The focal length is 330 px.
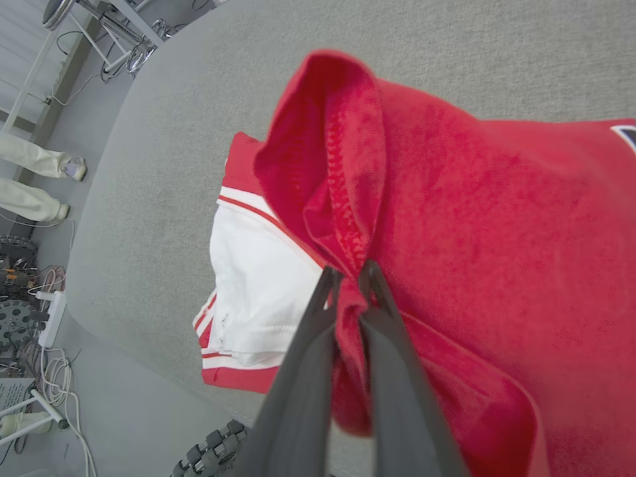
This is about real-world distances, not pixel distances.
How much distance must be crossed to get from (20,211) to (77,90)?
1213mm

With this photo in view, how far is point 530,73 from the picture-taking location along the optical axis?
0.556 feet

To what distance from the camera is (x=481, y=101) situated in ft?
0.597

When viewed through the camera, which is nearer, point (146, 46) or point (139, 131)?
point (139, 131)

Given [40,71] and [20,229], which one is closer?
[20,229]

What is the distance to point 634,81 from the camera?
0.140 meters

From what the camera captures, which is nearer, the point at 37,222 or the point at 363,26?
the point at 363,26

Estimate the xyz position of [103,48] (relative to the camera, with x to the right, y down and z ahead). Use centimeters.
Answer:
(-146.8, -130.2, 224.0)

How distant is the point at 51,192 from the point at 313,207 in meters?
2.335

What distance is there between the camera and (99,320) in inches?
17.58

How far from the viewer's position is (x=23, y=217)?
5.882ft

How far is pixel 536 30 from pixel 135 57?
184.5 cm

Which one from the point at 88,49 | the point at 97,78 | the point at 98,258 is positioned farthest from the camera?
the point at 88,49

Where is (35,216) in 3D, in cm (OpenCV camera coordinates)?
(-140.0, -10.7, 165.1)

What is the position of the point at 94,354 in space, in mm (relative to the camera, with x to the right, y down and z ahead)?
(-780, 404, 1163)

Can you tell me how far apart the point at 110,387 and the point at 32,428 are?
1.262 ft

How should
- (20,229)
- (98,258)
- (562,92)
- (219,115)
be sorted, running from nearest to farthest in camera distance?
(562,92), (219,115), (98,258), (20,229)

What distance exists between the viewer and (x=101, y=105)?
6.308 feet

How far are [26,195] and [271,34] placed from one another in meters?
1.851

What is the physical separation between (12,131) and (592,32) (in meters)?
3.109

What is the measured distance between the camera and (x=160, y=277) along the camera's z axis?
14.07 inches

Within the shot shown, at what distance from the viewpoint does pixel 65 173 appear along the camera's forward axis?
1.729 metres

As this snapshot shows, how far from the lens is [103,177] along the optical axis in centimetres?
53.6
